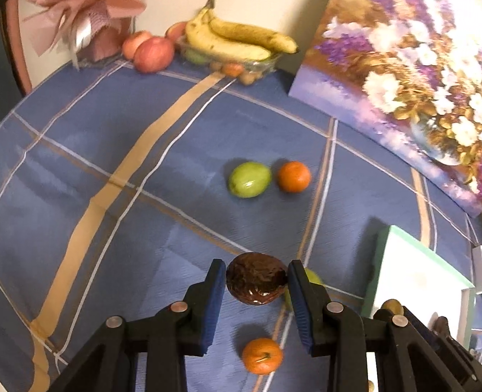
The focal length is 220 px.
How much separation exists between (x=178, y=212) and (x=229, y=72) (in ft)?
0.914

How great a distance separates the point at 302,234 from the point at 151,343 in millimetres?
210

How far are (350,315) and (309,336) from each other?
1.7 centimetres

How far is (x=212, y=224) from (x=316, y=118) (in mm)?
258

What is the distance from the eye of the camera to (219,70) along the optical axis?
36.4 cm

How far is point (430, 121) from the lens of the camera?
28.1 cm

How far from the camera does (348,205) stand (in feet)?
0.883

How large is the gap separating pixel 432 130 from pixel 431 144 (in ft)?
0.102

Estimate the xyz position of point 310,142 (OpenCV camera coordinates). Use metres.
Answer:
(0.103, -0.080, 0.311)

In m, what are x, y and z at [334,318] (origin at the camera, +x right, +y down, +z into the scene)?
(0.033, 0.043, 0.064)

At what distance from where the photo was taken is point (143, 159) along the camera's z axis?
0.811 ft

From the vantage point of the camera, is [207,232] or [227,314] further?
[207,232]

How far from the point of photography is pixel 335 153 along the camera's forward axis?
0.313m

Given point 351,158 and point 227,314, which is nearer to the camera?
point 227,314

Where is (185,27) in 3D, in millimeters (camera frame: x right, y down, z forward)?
(-110, -319, 319)

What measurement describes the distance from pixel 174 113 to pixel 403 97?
38.2 cm

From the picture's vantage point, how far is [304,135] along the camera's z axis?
0.317m

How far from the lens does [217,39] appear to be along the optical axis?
32.3 centimetres

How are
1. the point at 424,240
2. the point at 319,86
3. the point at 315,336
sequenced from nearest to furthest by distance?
the point at 315,336 → the point at 424,240 → the point at 319,86

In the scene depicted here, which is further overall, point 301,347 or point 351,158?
point 351,158

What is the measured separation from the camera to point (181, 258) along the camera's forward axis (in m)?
0.203

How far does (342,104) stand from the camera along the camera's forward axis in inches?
13.49

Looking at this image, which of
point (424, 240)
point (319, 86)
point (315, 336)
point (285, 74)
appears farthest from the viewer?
point (285, 74)
